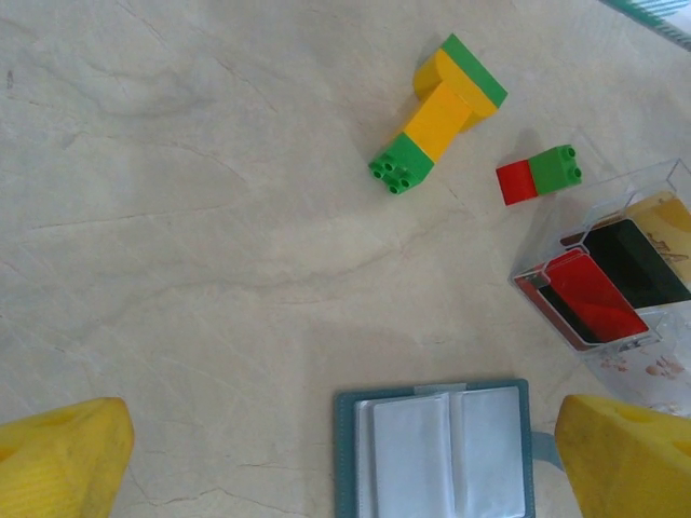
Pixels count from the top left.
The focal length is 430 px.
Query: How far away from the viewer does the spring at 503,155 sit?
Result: Can't see any spring.
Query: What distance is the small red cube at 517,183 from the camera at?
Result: 34.4 centimetres.
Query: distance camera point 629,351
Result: 33.7 centimetres.
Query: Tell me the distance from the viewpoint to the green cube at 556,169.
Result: 32.0 centimetres.
